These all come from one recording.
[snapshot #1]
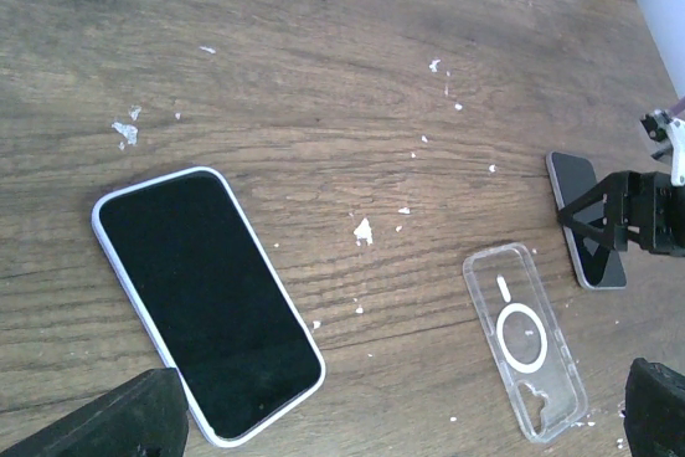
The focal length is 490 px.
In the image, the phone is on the left.
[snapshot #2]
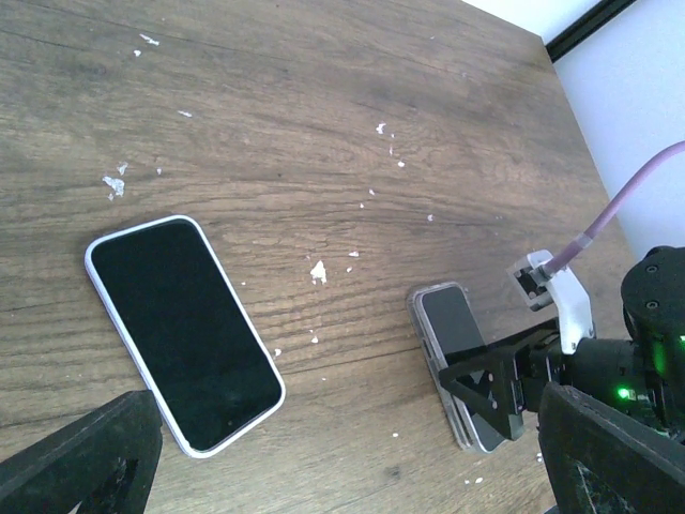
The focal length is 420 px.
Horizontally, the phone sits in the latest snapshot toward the left.
